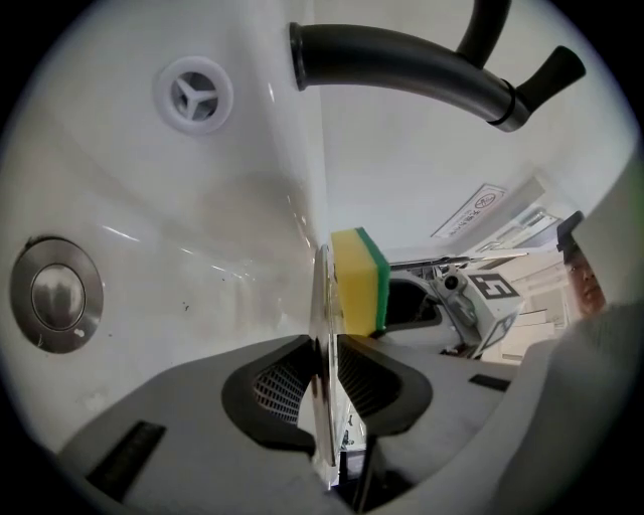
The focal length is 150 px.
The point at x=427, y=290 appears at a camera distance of 16.6 centimeters.
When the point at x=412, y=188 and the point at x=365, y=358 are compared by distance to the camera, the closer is the point at x=365, y=358.
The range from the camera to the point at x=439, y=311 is 14.3 centimeters.
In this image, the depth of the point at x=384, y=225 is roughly 36.2 centimeters.
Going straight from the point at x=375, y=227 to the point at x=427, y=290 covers 23.3 centimeters.
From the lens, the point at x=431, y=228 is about 39.2 centimeters away.
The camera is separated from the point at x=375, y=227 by 36.8 centimeters.
